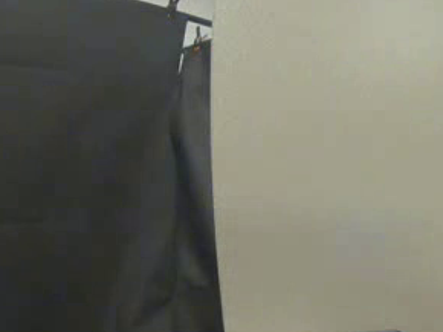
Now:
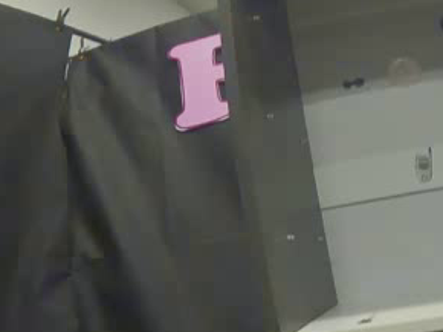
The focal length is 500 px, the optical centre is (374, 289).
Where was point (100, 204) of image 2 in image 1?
[203, 228]
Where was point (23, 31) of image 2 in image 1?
[127, 21]
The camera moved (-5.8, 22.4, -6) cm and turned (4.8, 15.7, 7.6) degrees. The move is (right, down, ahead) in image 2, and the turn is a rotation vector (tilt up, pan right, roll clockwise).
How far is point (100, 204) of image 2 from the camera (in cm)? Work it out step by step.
Match in image 1: (203, 228)
Lens distortion: too large to triangulate
Estimated depth ≈ 102.9 cm
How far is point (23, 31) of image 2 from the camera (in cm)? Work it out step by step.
Match in image 1: (127, 21)
Lens distortion: too large to triangulate
Estimated depth ≈ 97.6 cm
